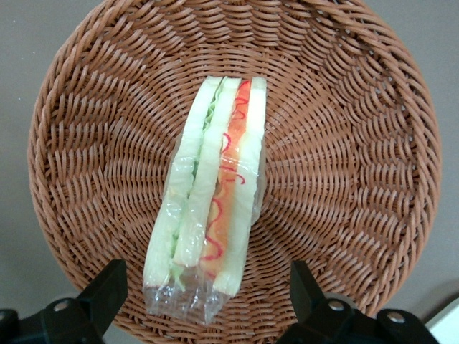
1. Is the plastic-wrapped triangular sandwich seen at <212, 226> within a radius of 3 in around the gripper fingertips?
yes
